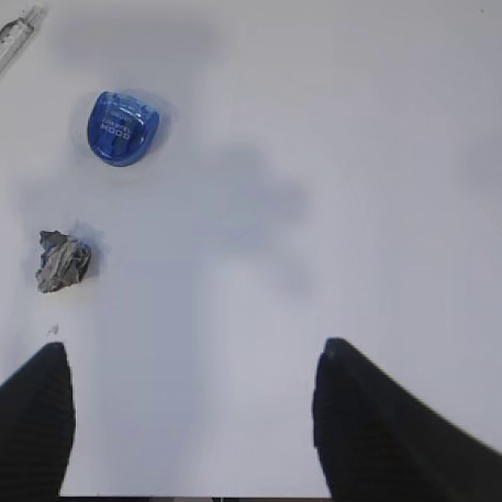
fingers to the blue pencil sharpener at [122, 125] how far
About 0.210 m.
